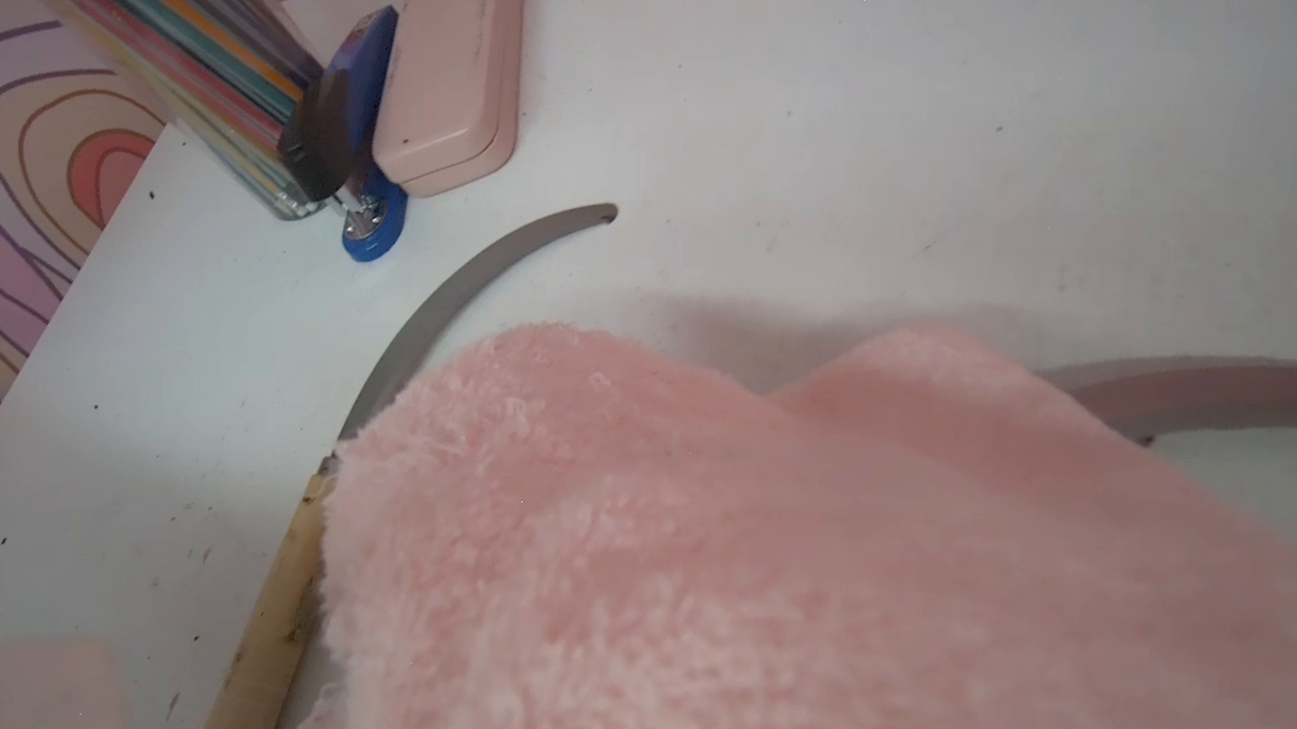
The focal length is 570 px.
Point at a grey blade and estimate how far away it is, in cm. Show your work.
Pixel: (1241, 392)
Opposite edges: (1228, 360), (1230, 429)
Span in pixels = sqrt((1230 - 1228)**2 + (429 - 360)**2) = 69 px
Actual span ~ 1.7 cm
Depth = focal length * actual span / span in pixels = 570 * 1.7 / 69 = 14.0 cm
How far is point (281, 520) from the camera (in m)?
0.269
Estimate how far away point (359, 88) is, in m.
0.296
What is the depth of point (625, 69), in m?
0.283
